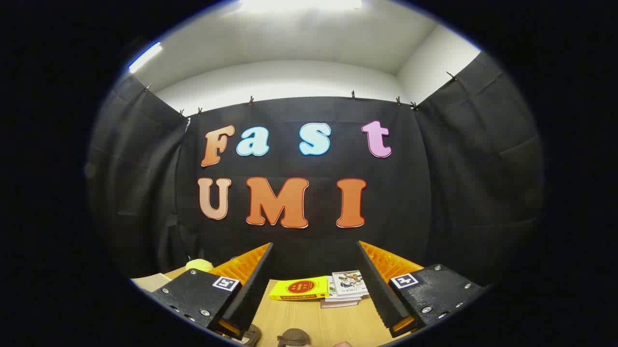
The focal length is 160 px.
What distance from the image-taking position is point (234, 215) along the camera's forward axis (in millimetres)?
852

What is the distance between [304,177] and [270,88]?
1.180m

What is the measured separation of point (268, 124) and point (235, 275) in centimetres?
105.4

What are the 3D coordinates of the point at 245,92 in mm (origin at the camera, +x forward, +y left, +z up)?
(1249, 695, 1004)

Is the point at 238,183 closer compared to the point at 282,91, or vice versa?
the point at 238,183

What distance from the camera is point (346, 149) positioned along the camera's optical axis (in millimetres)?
894

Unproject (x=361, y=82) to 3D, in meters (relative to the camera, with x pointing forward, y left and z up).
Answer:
(1.500, -0.563, 1.341)

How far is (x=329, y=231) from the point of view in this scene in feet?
2.629

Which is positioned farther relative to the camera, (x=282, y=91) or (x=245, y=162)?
(x=282, y=91)

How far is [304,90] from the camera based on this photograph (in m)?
1.333

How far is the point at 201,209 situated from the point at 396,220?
49.46 inches

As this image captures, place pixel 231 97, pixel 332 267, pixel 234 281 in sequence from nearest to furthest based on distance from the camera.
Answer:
pixel 234 281, pixel 332 267, pixel 231 97

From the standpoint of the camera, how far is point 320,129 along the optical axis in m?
0.928

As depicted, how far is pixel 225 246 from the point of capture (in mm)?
823

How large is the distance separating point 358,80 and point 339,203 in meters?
1.706

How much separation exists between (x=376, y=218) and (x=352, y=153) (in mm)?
449

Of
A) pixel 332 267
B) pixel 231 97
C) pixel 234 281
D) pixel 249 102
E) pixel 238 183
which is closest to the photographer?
pixel 234 281

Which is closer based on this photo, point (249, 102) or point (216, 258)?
point (216, 258)

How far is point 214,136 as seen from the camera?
0.991m

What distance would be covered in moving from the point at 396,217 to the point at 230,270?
2.960 feet

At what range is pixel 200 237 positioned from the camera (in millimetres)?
871

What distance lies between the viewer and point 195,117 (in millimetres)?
1072

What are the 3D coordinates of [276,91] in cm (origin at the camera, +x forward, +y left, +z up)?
(128.5, 36.9, 98.3)
